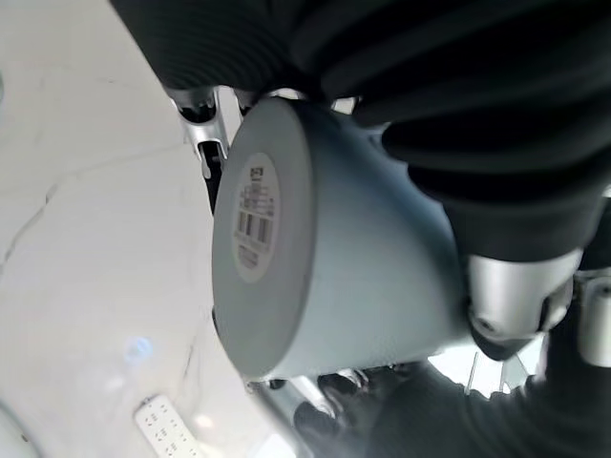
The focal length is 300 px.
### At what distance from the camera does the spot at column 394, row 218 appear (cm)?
8 cm, roughly.

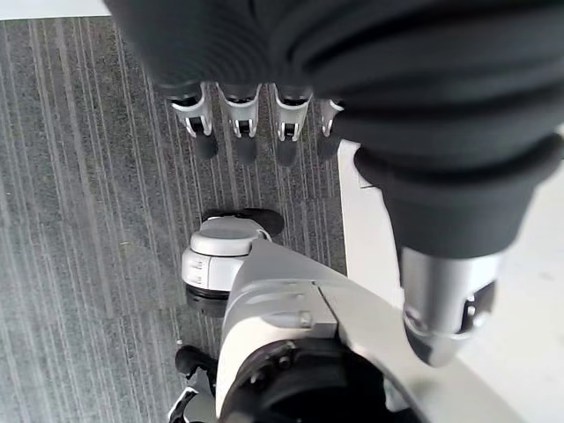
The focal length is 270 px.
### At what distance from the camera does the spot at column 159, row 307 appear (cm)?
64 cm, roughly.

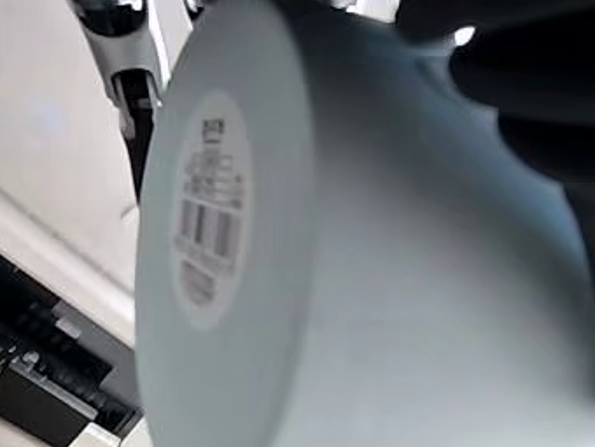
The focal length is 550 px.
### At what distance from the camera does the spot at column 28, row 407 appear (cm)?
83 cm, roughly.

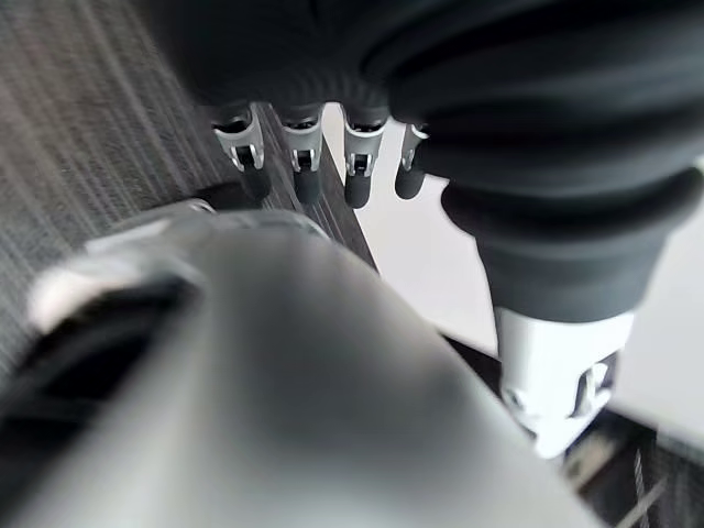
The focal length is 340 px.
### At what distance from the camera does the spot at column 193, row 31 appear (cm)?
7 cm, roughly.

